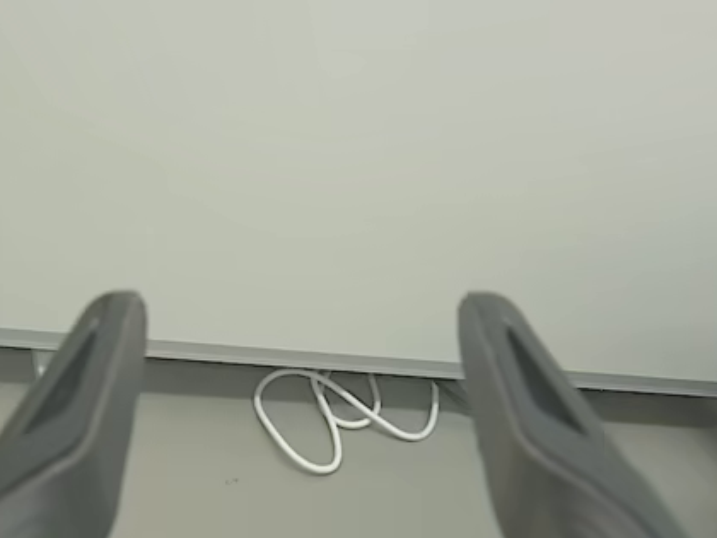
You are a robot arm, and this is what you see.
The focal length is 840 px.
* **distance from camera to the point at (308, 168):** 28.9 inches
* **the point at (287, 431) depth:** 33.1 inches
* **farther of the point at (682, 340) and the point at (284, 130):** The point at (682, 340)
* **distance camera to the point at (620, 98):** 28.8 inches
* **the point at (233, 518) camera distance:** 28.9 inches
